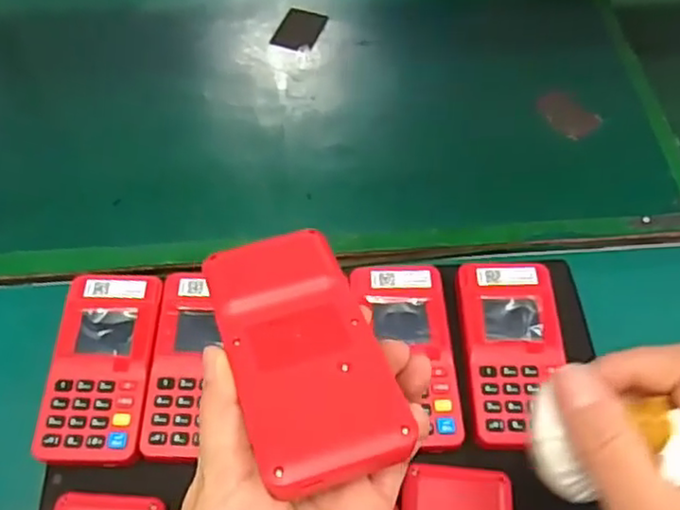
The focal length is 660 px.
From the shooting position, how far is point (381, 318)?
426 millimetres

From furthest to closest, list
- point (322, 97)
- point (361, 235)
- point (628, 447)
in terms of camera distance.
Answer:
point (322, 97), point (361, 235), point (628, 447)

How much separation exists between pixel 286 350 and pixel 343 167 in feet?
0.874

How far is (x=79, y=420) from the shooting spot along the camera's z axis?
0.389 m

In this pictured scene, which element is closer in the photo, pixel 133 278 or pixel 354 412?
pixel 354 412

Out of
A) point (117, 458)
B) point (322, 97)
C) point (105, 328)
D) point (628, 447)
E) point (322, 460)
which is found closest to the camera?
point (628, 447)

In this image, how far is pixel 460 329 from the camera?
1.408 feet

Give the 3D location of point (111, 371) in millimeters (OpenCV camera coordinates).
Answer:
(-143, 72, 406)

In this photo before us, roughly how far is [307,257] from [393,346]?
0.061 metres

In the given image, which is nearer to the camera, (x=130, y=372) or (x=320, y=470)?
(x=320, y=470)

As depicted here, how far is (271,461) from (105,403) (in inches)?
7.65

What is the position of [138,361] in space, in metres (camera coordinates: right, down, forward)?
(-0.127, 0.067, 0.410)

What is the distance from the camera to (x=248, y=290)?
295mm

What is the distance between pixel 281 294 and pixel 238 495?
90 millimetres

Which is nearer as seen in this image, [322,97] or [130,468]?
[130,468]

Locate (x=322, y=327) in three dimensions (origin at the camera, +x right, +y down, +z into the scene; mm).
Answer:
(-8, 31, 283)

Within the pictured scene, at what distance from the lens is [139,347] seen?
415 millimetres

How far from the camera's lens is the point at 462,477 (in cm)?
37.7

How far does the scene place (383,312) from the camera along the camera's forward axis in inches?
16.86

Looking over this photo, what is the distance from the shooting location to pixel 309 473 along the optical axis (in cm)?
24.1

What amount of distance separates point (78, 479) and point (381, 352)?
22.7 centimetres

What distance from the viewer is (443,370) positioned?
0.409 m
